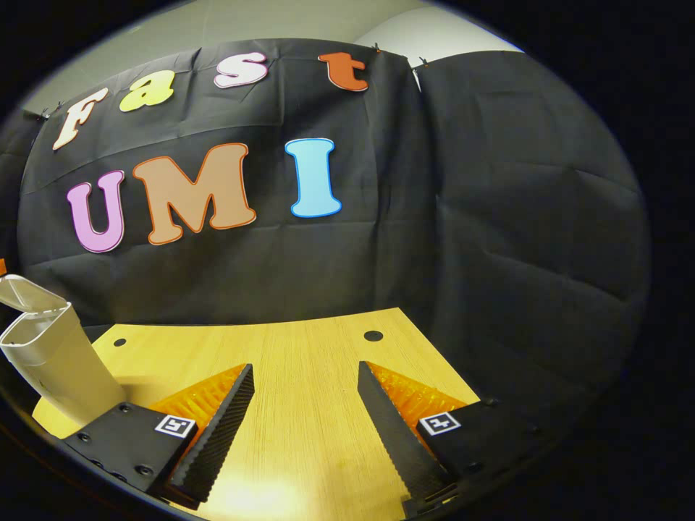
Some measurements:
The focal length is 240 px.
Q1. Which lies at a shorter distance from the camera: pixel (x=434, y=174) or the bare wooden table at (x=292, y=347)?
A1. Closer: the bare wooden table at (x=292, y=347)

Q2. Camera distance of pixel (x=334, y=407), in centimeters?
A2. The depth is 39.8 cm.

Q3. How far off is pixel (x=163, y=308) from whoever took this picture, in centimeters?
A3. 58.1 cm, roughly.

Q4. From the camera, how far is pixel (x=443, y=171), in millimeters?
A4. Estimated at 780 mm.

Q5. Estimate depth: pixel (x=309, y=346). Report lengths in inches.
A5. That's 24.2 in.

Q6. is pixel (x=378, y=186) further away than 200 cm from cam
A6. no

